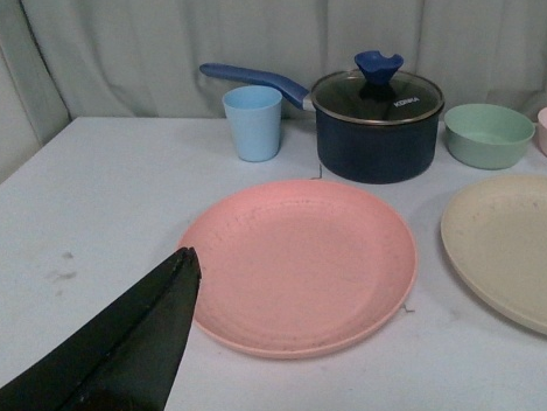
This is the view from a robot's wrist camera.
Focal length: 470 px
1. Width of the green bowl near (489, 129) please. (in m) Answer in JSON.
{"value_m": 0.109}
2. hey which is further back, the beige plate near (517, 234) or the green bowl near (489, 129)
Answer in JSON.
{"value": "green bowl"}
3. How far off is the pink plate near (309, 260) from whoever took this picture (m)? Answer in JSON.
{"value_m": 0.461}
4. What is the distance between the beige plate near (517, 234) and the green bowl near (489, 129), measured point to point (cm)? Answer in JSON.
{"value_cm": 22.2}
